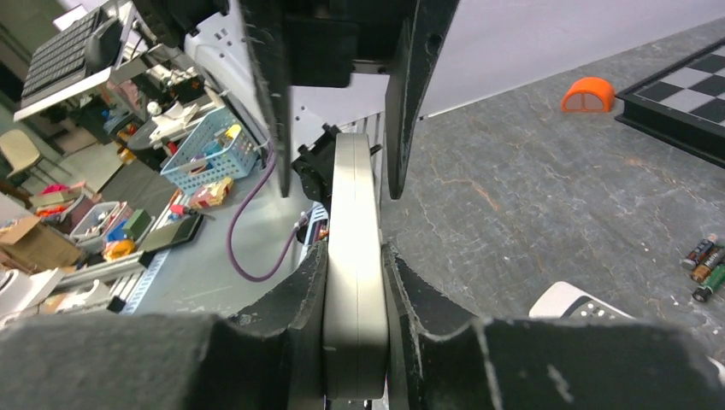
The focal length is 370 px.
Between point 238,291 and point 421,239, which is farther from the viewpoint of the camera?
point 238,291

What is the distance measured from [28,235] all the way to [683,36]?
2.860 m

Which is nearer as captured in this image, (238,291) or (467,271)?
(467,271)

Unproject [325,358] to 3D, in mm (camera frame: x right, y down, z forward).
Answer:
(-10, 42, 103)

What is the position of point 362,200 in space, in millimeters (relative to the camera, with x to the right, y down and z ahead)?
(1, -3, 159)

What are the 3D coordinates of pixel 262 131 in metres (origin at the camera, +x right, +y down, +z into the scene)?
(-0.220, -0.170, 0.833)

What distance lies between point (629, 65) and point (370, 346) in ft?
2.253

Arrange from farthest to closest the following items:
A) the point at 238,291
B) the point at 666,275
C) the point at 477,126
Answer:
the point at 477,126
the point at 238,291
the point at 666,275

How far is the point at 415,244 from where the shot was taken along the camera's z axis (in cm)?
49.6

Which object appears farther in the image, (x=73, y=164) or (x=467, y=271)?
(x=73, y=164)

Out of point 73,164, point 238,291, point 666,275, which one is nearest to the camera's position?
point 666,275

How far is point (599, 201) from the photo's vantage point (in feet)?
1.395

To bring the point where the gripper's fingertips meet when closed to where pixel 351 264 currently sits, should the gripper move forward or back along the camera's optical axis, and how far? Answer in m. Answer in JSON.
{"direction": "back", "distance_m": 0.024}

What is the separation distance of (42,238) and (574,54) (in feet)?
8.938

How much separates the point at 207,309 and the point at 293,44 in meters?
0.497

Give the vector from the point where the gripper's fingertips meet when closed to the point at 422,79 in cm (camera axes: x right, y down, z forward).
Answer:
(3.2, -7.9, 3.2)

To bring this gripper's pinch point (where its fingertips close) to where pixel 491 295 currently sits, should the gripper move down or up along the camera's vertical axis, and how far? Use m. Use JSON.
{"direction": "down", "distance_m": 0.079}

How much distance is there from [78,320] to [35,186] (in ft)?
15.966

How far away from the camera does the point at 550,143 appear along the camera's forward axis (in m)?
0.528

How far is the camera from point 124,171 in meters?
3.857

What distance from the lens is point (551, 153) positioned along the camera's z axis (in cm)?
51.3

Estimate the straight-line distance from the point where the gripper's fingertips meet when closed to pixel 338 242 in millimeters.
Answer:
15

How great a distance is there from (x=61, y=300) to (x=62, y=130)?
4.154 meters

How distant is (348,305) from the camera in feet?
0.361

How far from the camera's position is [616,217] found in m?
0.403

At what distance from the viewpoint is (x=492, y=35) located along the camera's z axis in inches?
26.59

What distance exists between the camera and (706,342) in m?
0.294
